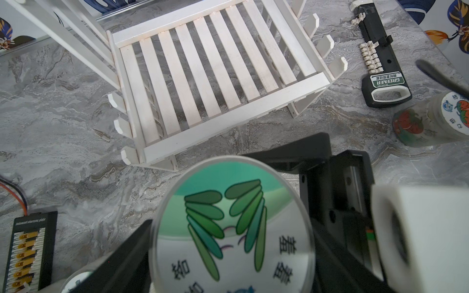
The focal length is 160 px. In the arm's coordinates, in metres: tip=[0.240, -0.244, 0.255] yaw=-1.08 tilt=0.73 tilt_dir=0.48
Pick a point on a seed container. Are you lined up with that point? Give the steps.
Seed container: pixel (233, 228)
Spot straight below the gripper: (231, 230)
Error right in the image ~ 0.001 m
Error up in the image ~ 0.005 m
Image right, in the arm's axes = (cos(yaw), sin(yaw)) = (cos(-1.08), sin(-1.08)) = (0.471, -0.882)
Image up, in the arm's axes = (-sin(yaw), cos(yaw)) = (0.882, 0.471)
Move = error right * image right + error up * image up = 0.001 * (0.471, -0.882) + 0.005 * (0.882, 0.471) = (0.005, 0.001) m
Goal = tip + move = (0.240, -0.244) + (0.005, 0.001) = (0.245, -0.243) m
Distance to move = sqrt(0.005**2 + 0.001**2) = 0.005 m
Lined up (within 0.02 m)? 0.005 < 0.02, so yes
